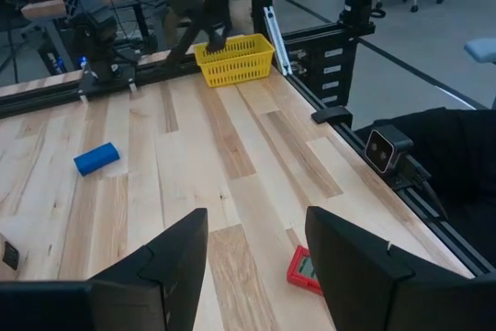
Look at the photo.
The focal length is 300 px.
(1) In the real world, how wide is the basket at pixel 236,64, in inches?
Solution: 5.8 inches.
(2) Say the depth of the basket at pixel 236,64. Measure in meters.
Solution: 0.592 meters.
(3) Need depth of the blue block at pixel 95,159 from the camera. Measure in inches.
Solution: 17.8 inches.
